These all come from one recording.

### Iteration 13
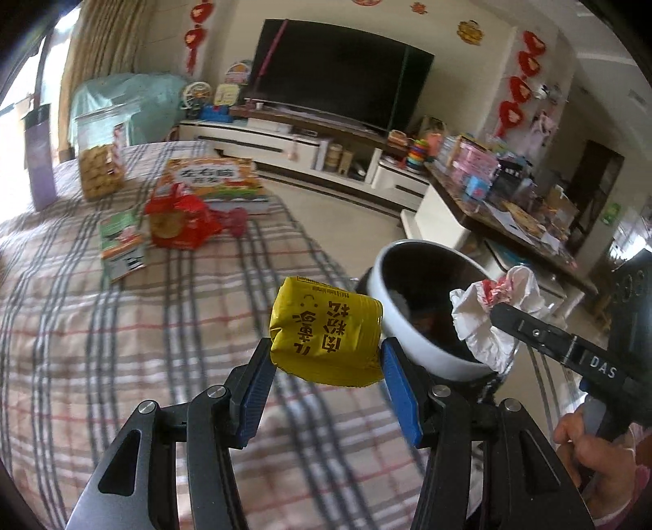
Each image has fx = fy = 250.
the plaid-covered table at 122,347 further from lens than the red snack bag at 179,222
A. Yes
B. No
B
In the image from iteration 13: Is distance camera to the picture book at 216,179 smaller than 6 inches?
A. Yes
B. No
B

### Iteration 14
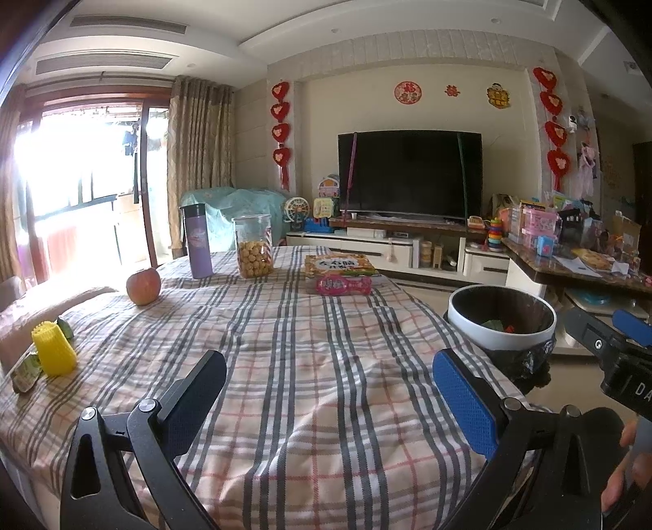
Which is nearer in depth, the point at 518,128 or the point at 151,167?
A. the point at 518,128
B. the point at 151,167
A
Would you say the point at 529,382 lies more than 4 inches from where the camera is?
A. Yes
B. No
A
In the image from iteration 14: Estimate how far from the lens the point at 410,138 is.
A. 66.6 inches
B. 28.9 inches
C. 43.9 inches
A
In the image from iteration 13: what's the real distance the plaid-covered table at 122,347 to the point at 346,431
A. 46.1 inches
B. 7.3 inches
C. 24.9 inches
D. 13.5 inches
B
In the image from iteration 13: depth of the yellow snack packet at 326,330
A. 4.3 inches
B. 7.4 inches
A
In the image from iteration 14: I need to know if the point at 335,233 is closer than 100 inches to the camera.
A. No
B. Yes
B
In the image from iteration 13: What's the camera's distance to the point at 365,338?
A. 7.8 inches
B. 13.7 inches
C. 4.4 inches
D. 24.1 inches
C
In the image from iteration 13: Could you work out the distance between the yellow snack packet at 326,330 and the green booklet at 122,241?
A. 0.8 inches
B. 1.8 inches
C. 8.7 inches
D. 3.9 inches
C
